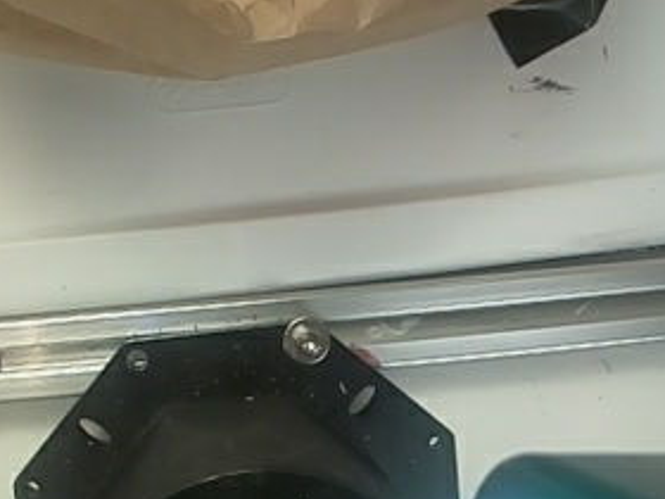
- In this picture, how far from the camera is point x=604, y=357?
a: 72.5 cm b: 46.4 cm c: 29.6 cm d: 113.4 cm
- c
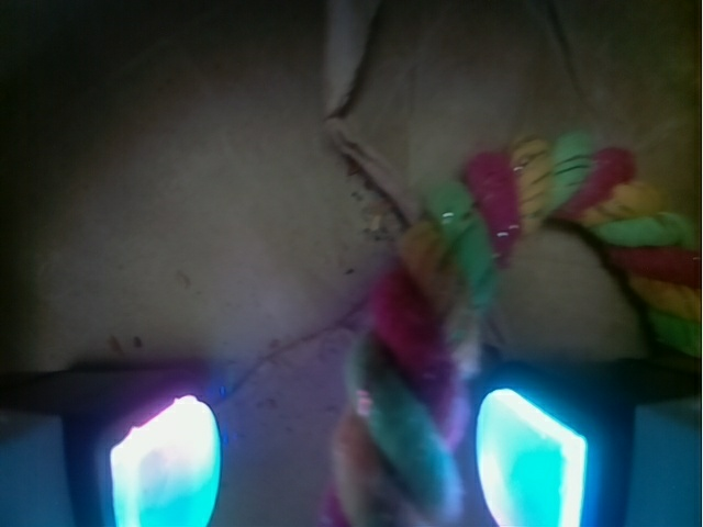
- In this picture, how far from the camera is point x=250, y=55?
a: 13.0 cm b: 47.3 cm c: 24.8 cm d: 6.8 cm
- d
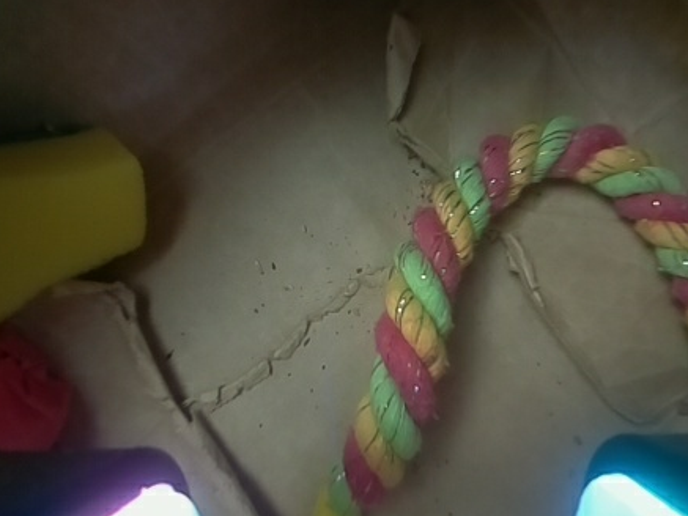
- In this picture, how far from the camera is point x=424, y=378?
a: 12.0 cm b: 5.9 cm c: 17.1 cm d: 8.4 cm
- a
